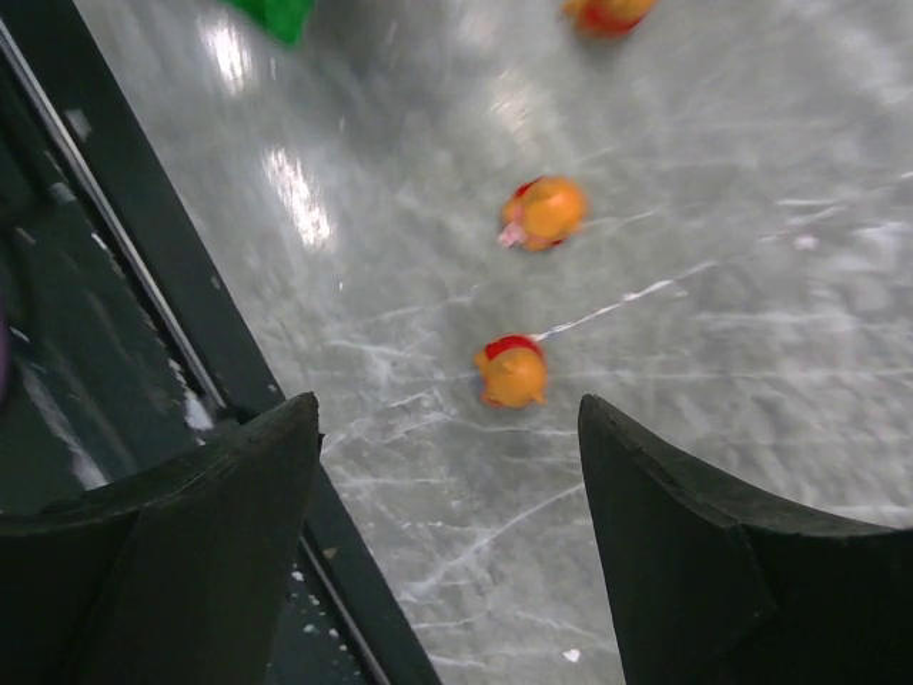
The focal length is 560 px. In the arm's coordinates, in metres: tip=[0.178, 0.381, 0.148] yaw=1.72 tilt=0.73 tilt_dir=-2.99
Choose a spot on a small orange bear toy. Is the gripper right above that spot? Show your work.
Small orange bear toy: at (511, 363)
Going straight down, the gripper lands at: (459, 342)
Gap right in the picture ≈ 0.021 m
Gap up in the picture ≈ -0.002 m
Picture right, in the arm's axes = (cos(yaw), sin(yaw)) = (cos(1.72), sin(1.72)) = (-0.149, 0.989)
Picture up, in the arm's axes = (-sin(yaw), cos(yaw)) = (-0.989, -0.149)
Move = gap right · picture right + gap up · picture up = 0.021 · (-0.149, 0.989) + (-0.002) · (-0.989, -0.149) = (-0.001, 0.021) m
Goal = tip + move = (0.178, 0.381) + (-0.001, 0.021) = (0.177, 0.402) m
Distance to move = √((-0.001)² + 0.021²) = 0.021 m
Lined up (within 0.02 m)? 0.021 ≥ 0.02, so no
